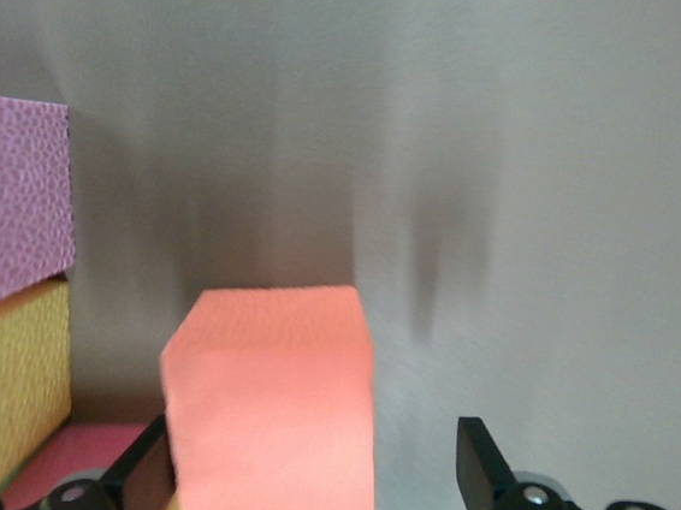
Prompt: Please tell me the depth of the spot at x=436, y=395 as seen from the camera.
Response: 0.199 m

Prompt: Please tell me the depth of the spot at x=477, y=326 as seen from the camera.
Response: 0.192 m

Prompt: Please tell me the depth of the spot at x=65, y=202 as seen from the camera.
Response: 0.175 m

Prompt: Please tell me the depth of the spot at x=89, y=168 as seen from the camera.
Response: 0.176 m

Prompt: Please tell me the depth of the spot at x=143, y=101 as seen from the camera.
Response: 0.171 m

